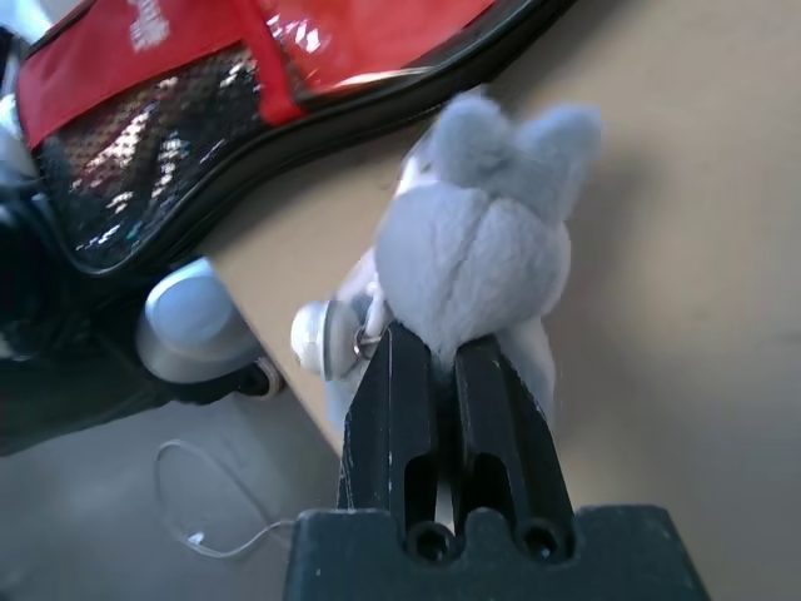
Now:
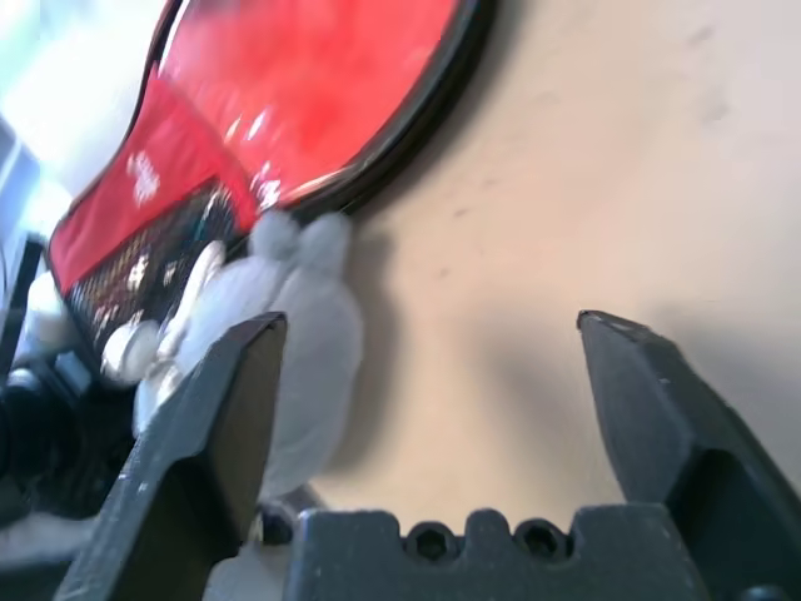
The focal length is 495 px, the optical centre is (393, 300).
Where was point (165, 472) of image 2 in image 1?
on the gripper
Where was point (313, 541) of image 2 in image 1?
on the gripper
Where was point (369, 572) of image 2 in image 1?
on the gripper
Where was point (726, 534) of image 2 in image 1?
on the gripper
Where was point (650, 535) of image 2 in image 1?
on the gripper
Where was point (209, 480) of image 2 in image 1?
on the gripper
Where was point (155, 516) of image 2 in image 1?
on the gripper
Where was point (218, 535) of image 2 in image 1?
on the gripper
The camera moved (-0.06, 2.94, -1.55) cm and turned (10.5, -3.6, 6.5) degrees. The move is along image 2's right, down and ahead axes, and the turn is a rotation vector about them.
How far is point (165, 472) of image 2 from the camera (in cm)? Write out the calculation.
In image 1: it moves with the camera, so can't triangulate
Depth by eye: about 7.1 cm
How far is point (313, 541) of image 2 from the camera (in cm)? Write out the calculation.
In image 1: it moves with the camera, so can't triangulate
Depth by eye: about 6.0 cm
